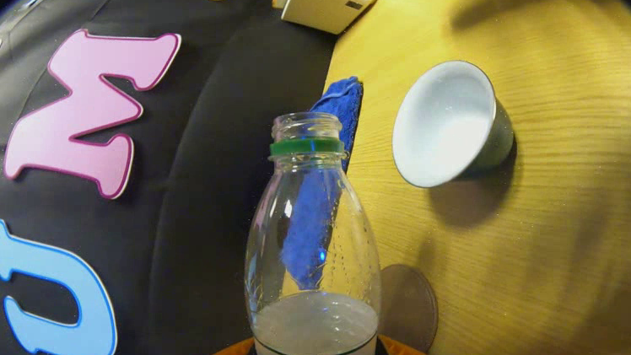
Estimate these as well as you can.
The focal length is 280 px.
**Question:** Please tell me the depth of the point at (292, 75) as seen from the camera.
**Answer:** around 52.3 cm

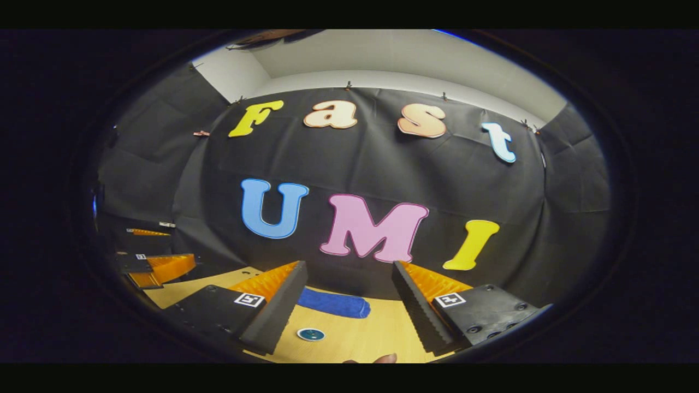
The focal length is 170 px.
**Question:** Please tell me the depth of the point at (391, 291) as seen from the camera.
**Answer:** around 64.1 cm

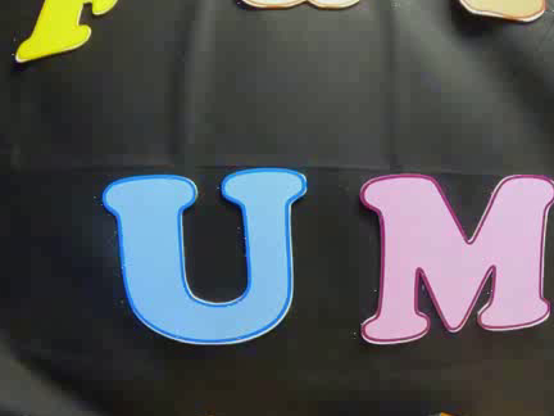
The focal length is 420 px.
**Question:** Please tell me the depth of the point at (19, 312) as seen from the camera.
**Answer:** around 68.2 cm

